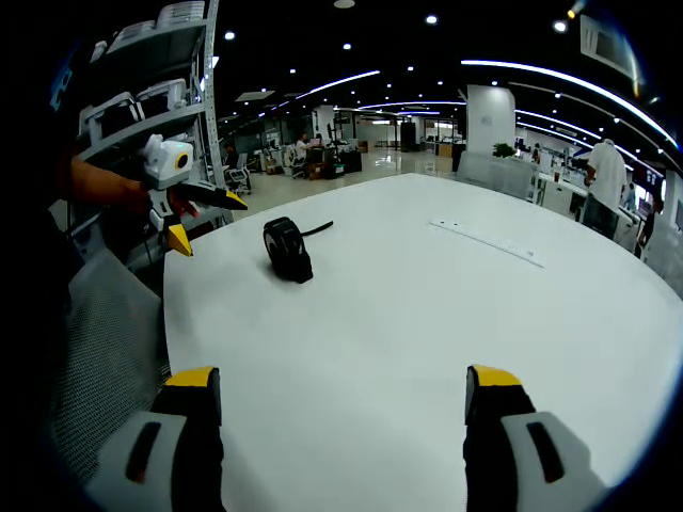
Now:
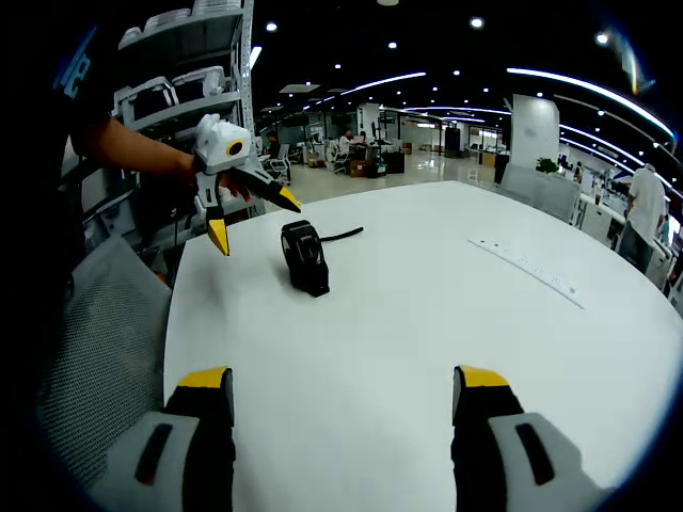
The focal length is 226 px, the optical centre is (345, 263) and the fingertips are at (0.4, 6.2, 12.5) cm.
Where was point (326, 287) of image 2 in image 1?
[310, 273]
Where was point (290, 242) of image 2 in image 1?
[274, 237]
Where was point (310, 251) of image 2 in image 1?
[293, 241]
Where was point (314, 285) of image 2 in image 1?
[299, 273]
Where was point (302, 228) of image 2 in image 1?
[284, 223]
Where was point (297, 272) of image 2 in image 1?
[281, 264]
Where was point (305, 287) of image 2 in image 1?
[290, 276]
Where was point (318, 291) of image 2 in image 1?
[303, 278]
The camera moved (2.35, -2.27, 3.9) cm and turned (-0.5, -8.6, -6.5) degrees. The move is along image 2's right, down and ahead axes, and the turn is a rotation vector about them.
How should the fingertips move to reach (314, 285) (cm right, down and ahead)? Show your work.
In image 1: (299, 273)
Lens distortion: small
Corrected for the turn = (299, 273) rotated by (0.5, 8.6, 6.5) degrees = (333, 268)
Shift in x = 333 - 314 = 19 px
Pixels from centre = 333 - 345 = -12 px
Depth = (focal length × move right - pixels from centre × move ahead) / shift = (226 × 2.35 - (-12) × 3.9) / 19 = (531.1 - (-46.8)) / 19 = 577.9 / 19 = 30.4 cm
Right of the camera = (x - centre x) × depth / focal length = (314 - 345) × 30.4 / 226 = -4.2 cm
Down from the camera = (y - centre y) × depth / focal length = (285 - 263) × 30.4 / 226 = 3.0 cm
From the fingertips = (right, down, depth) - fingertips = (-4.2, 3.0, 30.4) - (0.4, 6.2, 12.5) = (-4.6, -3.2, 17.9) cm
Between the fingers? no
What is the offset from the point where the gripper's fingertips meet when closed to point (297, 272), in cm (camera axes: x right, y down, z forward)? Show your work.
In image 1: (281, 264)
Lens distortion: small
Corrected for the turn = (281, 264) rotated by (0.5, 8.6, 6.5) degrees = (317, 257)
Shift in x = 317 - 297 = 20 px
Pixels from centre = 317 - 345 = -28 px
Depth = (focal length × move right - pixels from centre × move ahead) / shift = (226 × 2.35 - (-28) × 3.9) / 20 = (531.1 - (-109.2)) / 20 = 640.3 / 20 = 32.0 cm
Right of the camera ≈ -7.0 cm
Down from the camera ≈ 1.2 cm
From the fingertips = (right, down, depth) - fingertips = (-7.0, 1.2, 32.0) - (0.4, 6.2, 12.5) = (-7.4, -5.0, 19.5) cm
Between the fingers? no
